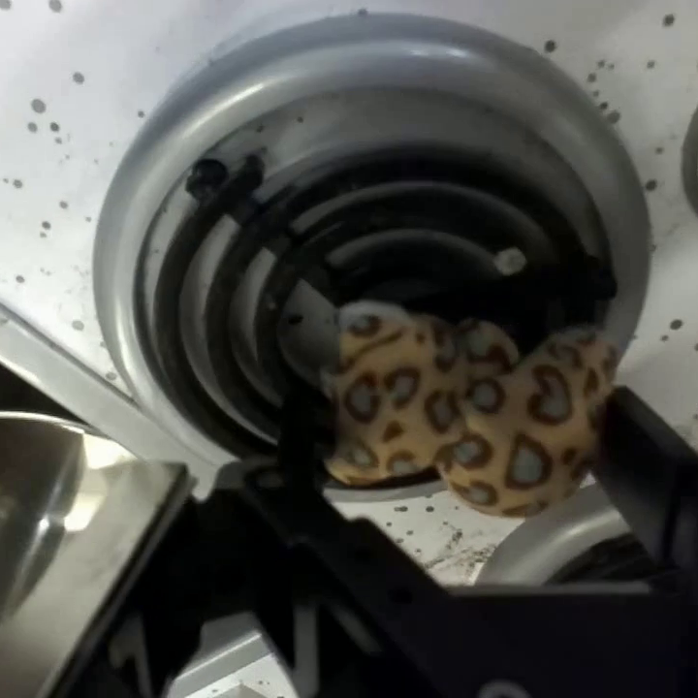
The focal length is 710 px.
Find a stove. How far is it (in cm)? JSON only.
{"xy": [380, 161], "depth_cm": 15.0}
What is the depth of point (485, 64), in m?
0.139
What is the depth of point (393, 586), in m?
0.087
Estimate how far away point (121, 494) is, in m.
0.113
